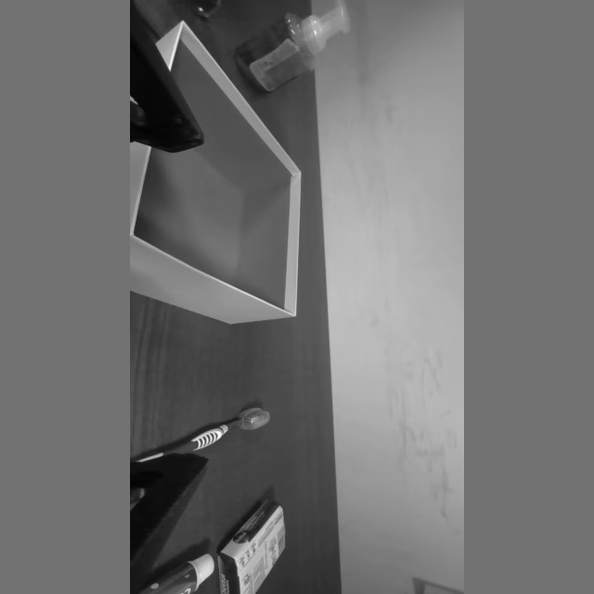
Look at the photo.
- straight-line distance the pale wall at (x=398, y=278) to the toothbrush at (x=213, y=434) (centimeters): 43
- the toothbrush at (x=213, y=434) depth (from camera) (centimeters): 30
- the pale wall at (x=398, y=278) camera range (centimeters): 58
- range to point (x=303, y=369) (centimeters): 52
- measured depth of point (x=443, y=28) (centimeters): 63
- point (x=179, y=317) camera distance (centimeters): 30
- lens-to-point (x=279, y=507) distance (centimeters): 36
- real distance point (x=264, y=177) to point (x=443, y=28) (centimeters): 59
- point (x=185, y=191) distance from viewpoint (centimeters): 33
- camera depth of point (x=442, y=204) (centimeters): 57
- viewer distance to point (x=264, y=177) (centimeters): 39
